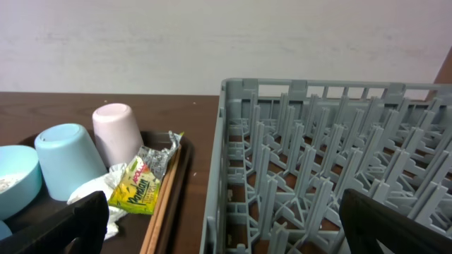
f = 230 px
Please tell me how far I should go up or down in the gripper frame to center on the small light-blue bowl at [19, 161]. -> 12 cm down
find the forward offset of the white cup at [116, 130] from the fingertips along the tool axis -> 23 cm
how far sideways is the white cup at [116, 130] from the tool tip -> 16 cm to the left
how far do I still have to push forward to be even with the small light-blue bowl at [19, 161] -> 21 cm
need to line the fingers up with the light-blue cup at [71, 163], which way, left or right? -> Left
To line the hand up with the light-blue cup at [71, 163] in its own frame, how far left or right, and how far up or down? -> 19 cm to the left, 9 cm down
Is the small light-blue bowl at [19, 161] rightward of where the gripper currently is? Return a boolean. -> False
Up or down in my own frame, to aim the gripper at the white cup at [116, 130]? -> Down
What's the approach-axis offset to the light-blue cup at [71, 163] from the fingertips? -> 17 cm
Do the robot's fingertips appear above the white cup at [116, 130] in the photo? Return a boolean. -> False
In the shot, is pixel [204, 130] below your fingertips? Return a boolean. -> False
